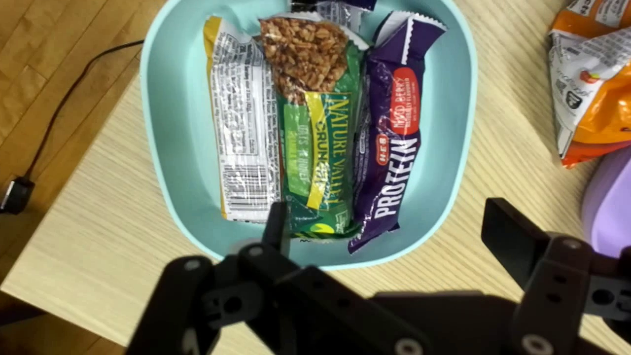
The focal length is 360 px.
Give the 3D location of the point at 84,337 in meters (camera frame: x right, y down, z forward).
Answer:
(-0.847, 0.578, 1.311)

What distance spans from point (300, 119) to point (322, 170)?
1.30 inches

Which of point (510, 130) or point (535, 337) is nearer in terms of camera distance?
point (535, 337)

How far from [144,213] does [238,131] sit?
0.110 metres

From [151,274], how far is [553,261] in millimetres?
275

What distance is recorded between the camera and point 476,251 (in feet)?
0.946

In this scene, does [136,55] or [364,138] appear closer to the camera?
[364,138]

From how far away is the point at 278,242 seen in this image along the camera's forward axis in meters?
0.126

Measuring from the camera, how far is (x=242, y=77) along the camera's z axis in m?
0.195

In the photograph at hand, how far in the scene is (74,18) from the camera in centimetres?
86.5

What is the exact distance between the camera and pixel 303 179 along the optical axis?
213 millimetres

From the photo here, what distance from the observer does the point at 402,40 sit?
191 millimetres

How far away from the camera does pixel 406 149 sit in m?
0.209

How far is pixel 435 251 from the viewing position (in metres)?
0.287

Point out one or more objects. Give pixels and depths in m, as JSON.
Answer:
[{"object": "orange bag", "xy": [597, 93], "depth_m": 0.199}, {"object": "teal tray", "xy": [446, 123], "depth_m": 0.233}, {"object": "table", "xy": [506, 153], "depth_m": 0.252}]

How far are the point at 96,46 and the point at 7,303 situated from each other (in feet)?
3.139

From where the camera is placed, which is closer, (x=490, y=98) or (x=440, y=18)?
(x=440, y=18)

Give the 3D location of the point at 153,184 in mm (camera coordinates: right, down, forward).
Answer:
(-114, 5, 249)
